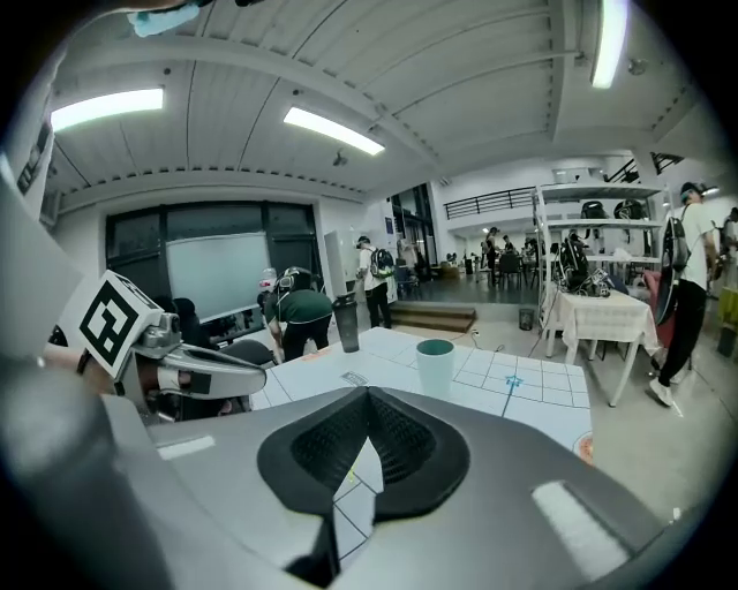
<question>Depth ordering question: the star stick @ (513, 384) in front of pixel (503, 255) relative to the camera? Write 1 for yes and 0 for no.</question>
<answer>1</answer>
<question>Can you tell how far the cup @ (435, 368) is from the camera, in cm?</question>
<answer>30.5 cm</answer>
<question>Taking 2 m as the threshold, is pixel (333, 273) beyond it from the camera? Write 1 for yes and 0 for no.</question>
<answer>1</answer>
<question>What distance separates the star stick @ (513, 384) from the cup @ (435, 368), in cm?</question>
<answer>21.8 cm</answer>
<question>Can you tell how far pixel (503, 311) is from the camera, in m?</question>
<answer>2.396 m</answer>
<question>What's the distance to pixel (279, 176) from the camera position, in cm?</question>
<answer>235.3 cm</answer>
